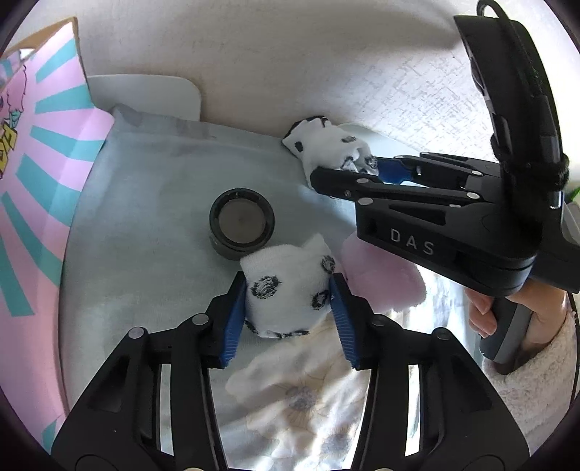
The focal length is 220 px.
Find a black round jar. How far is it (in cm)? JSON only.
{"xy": [241, 223], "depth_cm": 13.5}
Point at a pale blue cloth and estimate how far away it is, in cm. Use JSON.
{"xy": [152, 188], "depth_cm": 13.8}
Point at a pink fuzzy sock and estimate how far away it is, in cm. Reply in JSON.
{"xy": [381, 279], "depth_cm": 12.2}
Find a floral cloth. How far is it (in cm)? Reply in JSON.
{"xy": [305, 391], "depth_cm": 13.2}
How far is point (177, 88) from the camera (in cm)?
14.5
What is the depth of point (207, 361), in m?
0.065
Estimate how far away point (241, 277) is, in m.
0.113
